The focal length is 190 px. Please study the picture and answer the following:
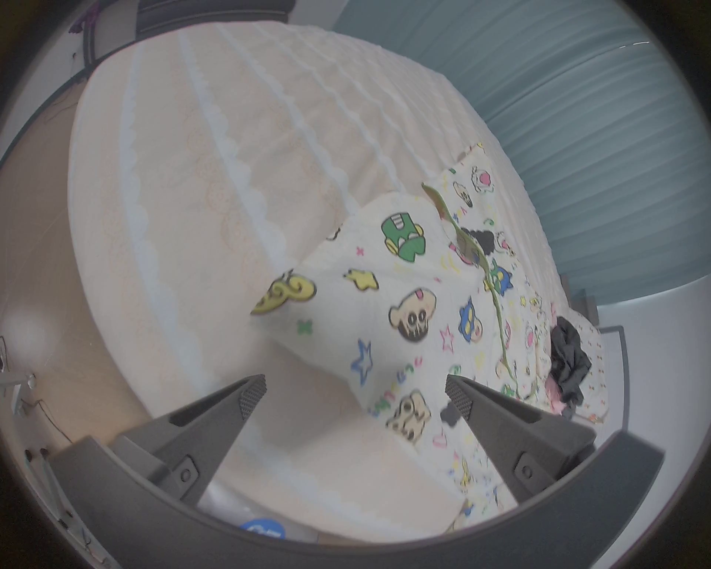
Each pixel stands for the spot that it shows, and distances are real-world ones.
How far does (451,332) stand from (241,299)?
0.559 feet

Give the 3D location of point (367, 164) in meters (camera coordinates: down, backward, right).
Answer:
(-0.124, -0.178, 0.013)

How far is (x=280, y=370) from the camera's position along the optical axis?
10.6 cm

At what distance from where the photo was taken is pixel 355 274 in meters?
0.124

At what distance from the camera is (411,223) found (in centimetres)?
17.7

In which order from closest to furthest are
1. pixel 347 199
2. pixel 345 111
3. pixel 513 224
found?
pixel 347 199, pixel 345 111, pixel 513 224

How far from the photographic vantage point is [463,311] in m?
0.177

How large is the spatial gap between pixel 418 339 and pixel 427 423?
86 millimetres

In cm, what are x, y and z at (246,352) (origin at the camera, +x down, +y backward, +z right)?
(3.9, -9.9, -6.3)

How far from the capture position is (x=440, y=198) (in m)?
0.214

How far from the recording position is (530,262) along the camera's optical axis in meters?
0.437

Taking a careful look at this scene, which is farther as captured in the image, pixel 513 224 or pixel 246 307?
pixel 513 224

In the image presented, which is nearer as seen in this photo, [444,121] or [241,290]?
[241,290]

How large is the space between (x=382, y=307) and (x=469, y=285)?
4.87 inches

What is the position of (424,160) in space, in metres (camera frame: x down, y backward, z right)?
(-0.178, -0.237, 0.101)

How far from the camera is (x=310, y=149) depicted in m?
0.149

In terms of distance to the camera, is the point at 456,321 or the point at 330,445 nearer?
the point at 330,445

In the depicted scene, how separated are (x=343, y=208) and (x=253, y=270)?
0.286ft

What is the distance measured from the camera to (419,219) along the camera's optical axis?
18.3 centimetres

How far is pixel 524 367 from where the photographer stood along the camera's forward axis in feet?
0.859

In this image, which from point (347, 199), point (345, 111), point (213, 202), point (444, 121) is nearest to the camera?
point (213, 202)

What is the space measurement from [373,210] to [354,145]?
8.4 cm

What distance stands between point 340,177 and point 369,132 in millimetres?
101
